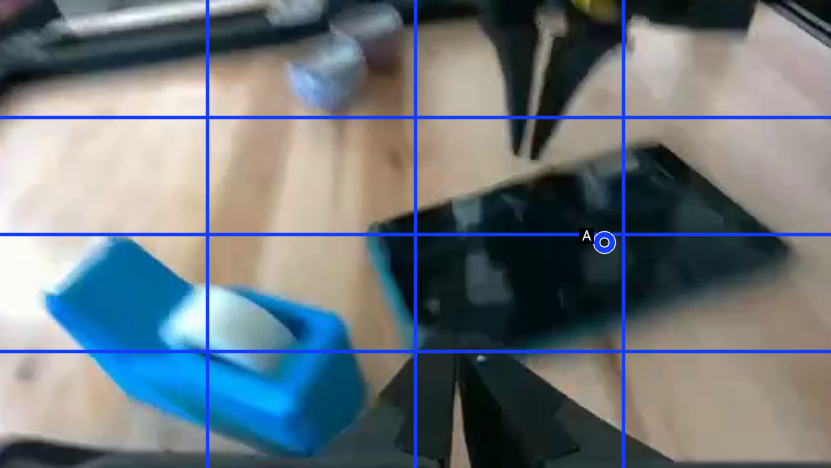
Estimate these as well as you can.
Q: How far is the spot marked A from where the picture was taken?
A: 0.265m
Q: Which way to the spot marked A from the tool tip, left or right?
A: right
